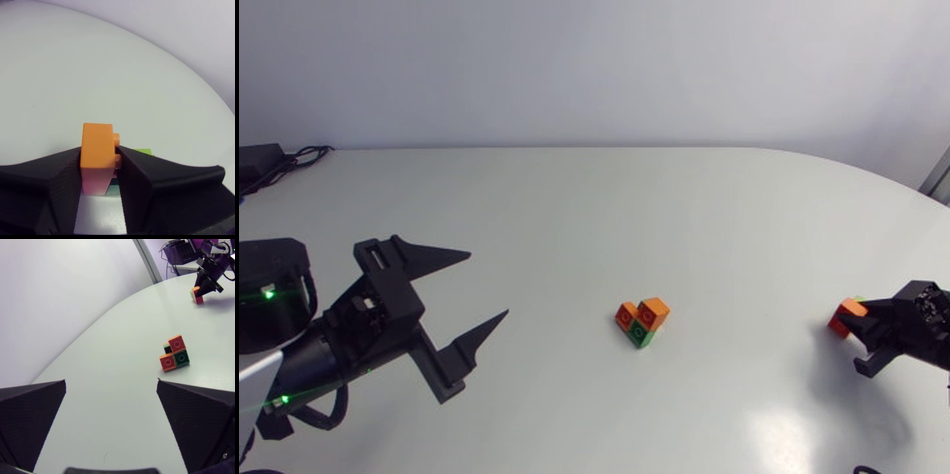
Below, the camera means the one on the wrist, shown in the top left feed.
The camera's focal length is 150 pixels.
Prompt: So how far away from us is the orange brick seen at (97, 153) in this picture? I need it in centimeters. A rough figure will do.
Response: approximately 10 cm

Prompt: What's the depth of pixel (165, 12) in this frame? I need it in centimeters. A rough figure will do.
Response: approximately 47 cm

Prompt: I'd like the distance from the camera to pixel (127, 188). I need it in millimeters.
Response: approximately 81 mm

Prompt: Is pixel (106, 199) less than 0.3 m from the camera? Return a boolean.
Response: true

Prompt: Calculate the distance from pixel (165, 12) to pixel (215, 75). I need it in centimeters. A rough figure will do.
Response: approximately 34 cm

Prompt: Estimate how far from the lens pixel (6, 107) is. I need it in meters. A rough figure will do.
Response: approximately 0.14 m

